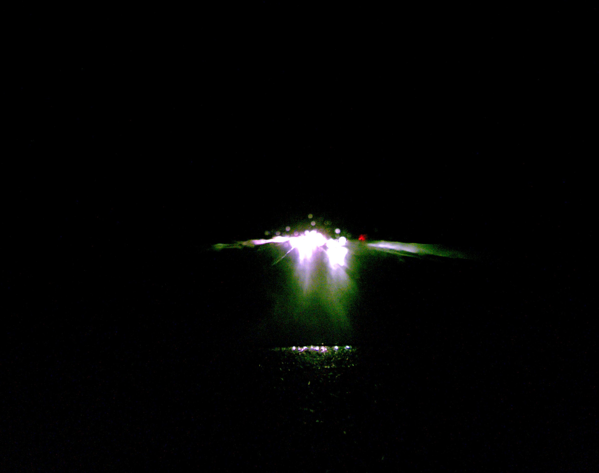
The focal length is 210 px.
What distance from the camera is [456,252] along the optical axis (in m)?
9.93

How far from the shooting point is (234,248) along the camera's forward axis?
2729 cm

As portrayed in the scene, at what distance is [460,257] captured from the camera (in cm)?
969

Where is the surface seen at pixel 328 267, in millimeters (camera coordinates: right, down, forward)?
(1415, 1476, 10857)

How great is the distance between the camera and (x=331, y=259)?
48.0ft

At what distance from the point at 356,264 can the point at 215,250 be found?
15.0 meters

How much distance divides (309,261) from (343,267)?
3.42 meters

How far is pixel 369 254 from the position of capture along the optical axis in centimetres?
1698

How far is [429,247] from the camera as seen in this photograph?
484 inches

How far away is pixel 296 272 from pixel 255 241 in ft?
94.2

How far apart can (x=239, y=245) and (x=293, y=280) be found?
72.7ft

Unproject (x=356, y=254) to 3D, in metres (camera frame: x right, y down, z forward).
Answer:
(4.55, 1.31, 17.10)

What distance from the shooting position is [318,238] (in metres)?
75.5

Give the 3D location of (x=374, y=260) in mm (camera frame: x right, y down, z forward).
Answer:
(4566, 1340, 12942)

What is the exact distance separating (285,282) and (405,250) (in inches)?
430

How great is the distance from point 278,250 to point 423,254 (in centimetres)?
1533

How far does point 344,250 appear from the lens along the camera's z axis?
22478 mm

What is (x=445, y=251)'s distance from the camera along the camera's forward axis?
35.4 feet
